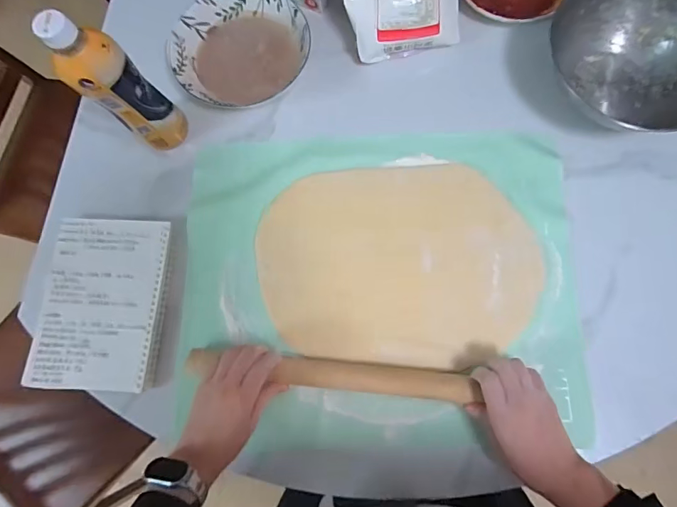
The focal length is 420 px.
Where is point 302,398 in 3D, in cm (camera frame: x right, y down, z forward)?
(-3.8, 16.4, 51.2)

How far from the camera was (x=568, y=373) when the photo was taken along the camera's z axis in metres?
0.491

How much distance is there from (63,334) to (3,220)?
25.98 inches

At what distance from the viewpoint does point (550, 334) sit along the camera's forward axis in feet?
1.634

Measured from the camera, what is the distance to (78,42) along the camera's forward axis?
15.96 inches

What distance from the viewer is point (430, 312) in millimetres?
521

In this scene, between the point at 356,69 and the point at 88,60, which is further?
the point at 356,69

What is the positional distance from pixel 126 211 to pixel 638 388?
0.670 meters

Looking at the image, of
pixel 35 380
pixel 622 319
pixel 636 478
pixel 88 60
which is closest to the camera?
pixel 88 60

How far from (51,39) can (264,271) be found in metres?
0.313

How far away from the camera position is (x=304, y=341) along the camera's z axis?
1.771 feet

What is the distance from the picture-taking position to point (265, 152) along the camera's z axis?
58.4cm

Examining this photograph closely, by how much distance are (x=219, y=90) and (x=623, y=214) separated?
1.767ft

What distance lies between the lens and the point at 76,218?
573 millimetres

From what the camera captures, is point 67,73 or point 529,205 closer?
point 67,73

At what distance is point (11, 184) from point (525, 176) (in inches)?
43.08

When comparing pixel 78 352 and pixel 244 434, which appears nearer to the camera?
pixel 244 434

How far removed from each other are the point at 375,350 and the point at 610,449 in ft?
0.897

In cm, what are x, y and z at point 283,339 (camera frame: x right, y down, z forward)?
(-6.4, 10.3, 53.8)

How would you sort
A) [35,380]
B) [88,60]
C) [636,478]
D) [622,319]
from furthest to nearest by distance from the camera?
[636,478] → [35,380] → [622,319] → [88,60]

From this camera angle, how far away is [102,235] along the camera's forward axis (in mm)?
565

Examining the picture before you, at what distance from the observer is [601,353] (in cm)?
48.6

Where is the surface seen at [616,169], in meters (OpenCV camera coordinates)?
(0.349, -0.105, 0.497)
